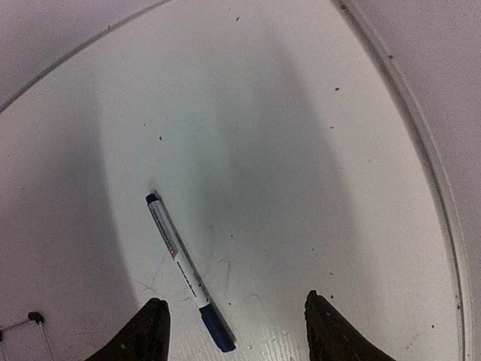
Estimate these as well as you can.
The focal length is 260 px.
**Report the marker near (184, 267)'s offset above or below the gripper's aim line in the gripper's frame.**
6.5 cm down.

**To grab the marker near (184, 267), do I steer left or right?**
Left.

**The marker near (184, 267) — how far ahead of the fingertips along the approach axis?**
8.7 cm.

